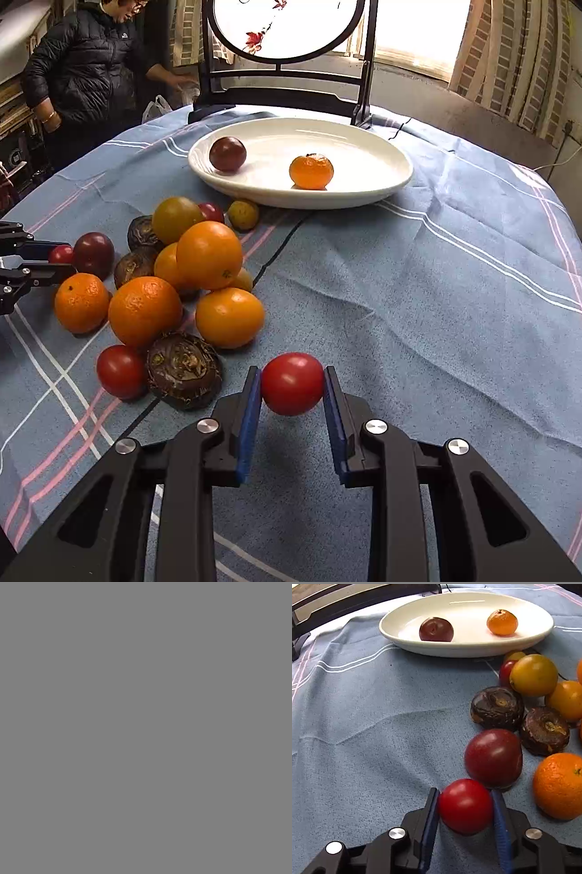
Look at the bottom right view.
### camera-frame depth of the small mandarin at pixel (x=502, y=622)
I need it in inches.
about 9.6 inches

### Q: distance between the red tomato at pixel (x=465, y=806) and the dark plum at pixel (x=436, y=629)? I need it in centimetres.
about 19.5 centimetres

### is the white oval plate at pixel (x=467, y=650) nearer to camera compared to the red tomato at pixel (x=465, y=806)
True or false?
false

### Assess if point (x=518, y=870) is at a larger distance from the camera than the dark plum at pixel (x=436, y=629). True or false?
false

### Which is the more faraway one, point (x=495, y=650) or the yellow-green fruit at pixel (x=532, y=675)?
point (x=495, y=650)

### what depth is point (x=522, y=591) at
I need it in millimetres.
about 464 millimetres

